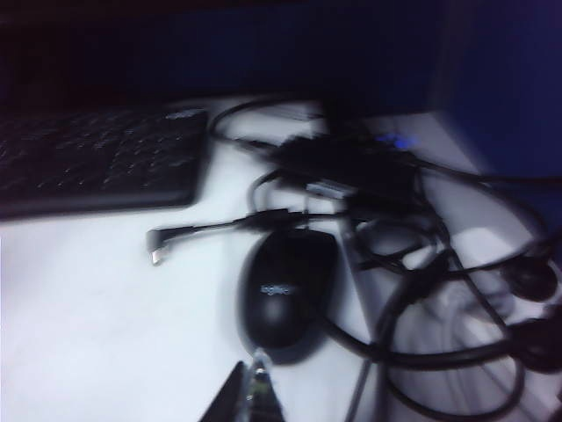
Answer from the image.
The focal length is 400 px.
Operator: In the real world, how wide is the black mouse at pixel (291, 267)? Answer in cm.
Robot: To grasp the black mouse at pixel (291, 267), the gripper must open about 6cm.
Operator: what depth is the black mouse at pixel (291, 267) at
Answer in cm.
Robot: The depth of the black mouse at pixel (291, 267) is 25cm.
